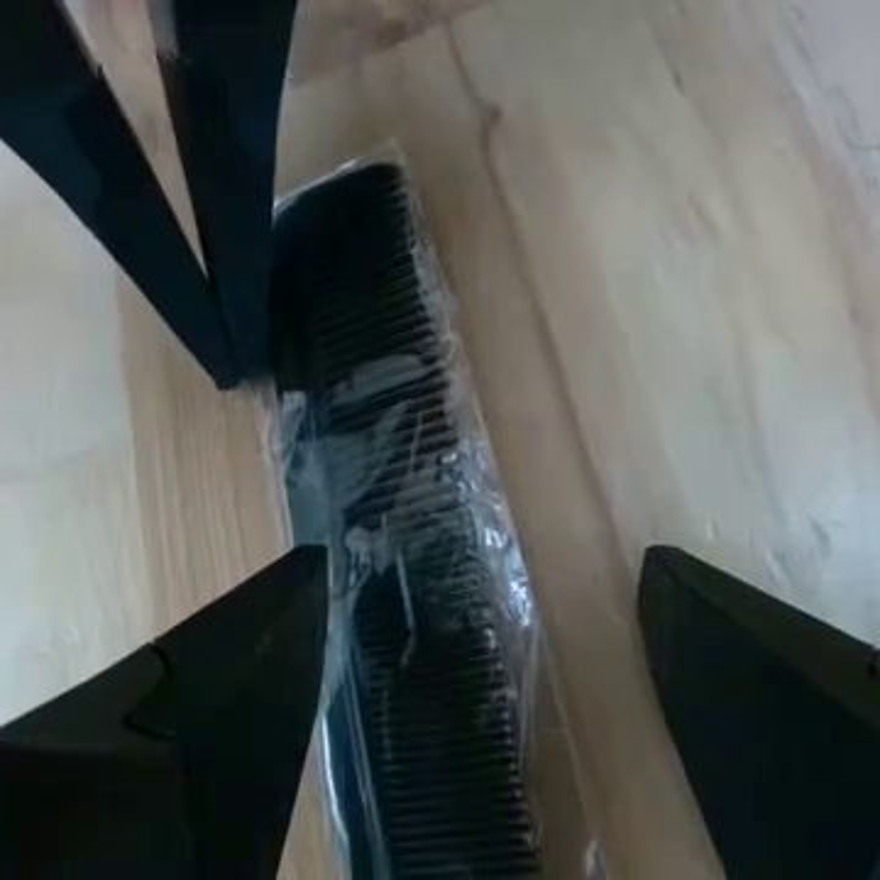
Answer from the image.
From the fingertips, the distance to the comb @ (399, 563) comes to 17 millimetres.
